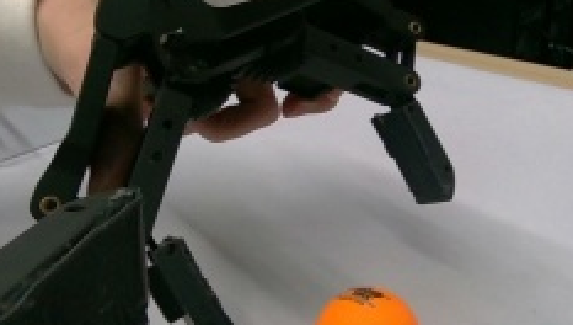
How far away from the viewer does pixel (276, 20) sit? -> 0.178 m.
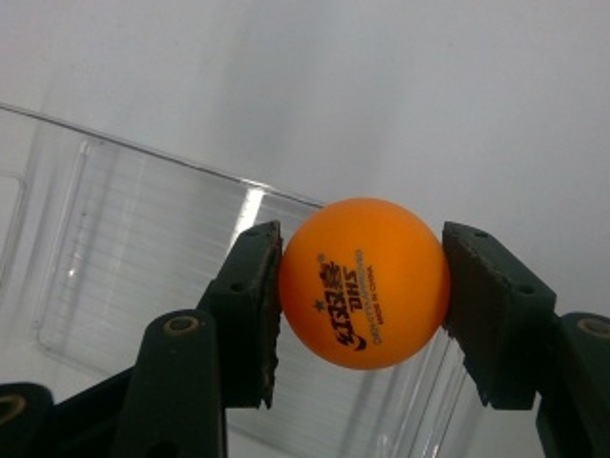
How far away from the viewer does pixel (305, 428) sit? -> 0.256 m.
